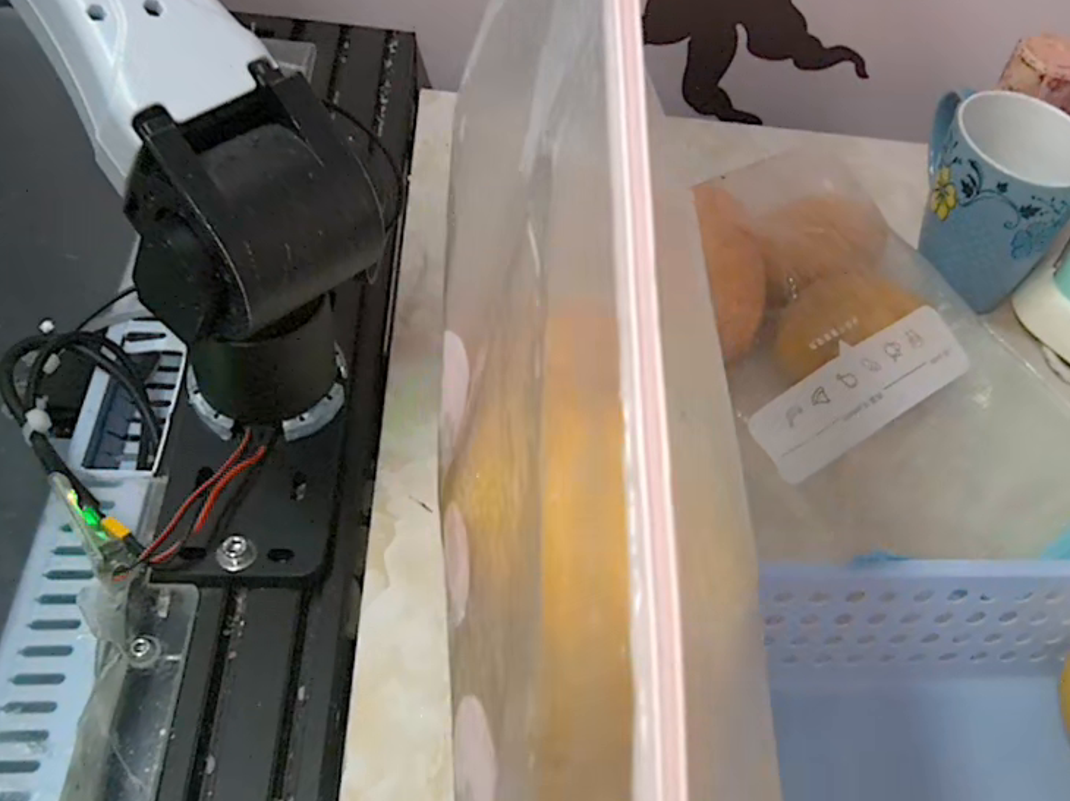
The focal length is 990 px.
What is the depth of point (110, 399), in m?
0.464
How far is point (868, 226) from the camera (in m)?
0.536
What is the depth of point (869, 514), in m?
0.502
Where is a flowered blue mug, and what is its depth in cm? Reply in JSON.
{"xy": [1010, 154], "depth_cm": 56.8}
